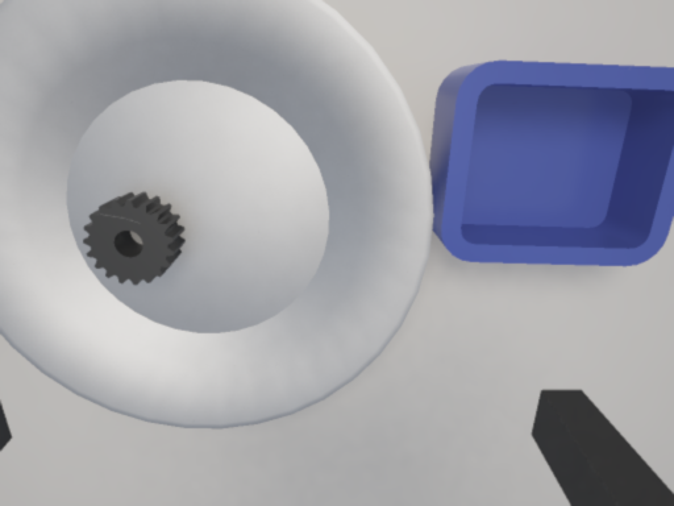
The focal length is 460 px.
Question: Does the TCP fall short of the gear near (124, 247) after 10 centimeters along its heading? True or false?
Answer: True

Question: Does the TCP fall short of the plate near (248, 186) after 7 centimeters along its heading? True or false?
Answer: True

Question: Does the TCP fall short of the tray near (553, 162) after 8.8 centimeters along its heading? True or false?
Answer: True

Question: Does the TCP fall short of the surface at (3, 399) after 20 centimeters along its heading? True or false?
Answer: False

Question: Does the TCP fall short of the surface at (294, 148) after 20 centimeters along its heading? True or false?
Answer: False

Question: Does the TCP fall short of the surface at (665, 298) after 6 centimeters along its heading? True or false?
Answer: True

